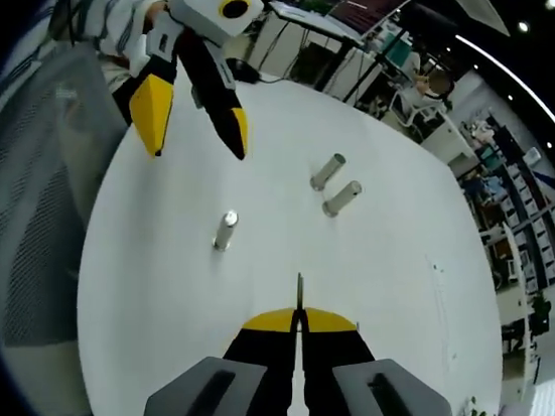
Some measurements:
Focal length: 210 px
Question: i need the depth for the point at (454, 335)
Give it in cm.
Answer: 28 cm.

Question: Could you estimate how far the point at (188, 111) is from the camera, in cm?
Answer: 30 cm.

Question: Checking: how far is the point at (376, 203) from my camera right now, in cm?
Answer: 36 cm.

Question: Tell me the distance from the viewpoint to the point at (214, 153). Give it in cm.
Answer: 28 cm.

